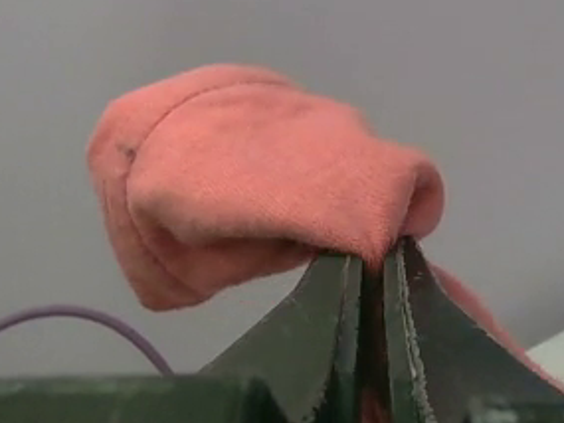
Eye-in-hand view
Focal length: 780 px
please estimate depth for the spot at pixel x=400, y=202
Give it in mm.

129 millimeters

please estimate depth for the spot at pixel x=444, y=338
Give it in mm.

90 millimeters

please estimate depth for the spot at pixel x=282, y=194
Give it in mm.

131 millimeters

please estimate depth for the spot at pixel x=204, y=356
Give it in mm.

772 millimeters

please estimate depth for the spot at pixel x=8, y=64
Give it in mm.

601 millimeters

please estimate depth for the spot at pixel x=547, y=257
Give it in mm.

788 millimeters

